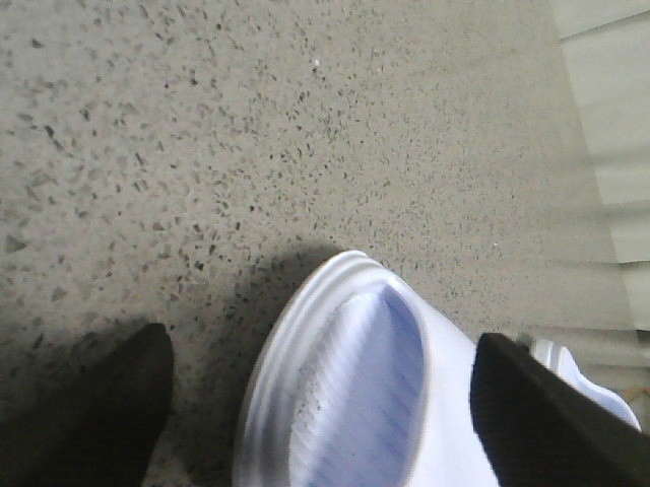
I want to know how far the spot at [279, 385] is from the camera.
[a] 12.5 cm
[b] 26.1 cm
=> a
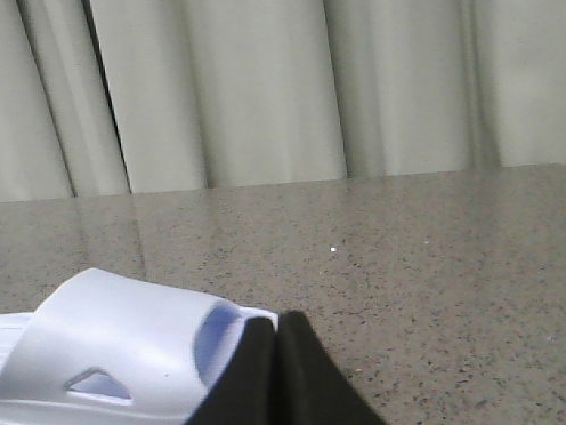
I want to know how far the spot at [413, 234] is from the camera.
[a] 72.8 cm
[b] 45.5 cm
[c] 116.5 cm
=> b
